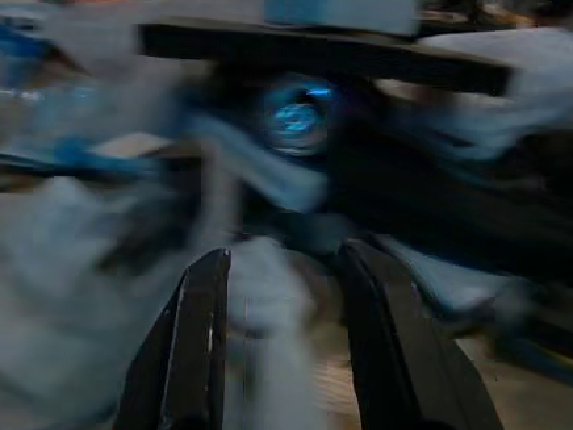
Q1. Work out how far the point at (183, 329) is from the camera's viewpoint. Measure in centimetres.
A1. About 7.9 cm.

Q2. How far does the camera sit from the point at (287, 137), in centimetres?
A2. About 29.2 cm.

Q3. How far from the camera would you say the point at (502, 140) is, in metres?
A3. About 0.338 m.

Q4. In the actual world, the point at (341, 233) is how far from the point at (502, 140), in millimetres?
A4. About 127 mm.

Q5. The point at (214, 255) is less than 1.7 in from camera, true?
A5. No.

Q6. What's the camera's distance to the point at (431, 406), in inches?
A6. About 2.8 in.

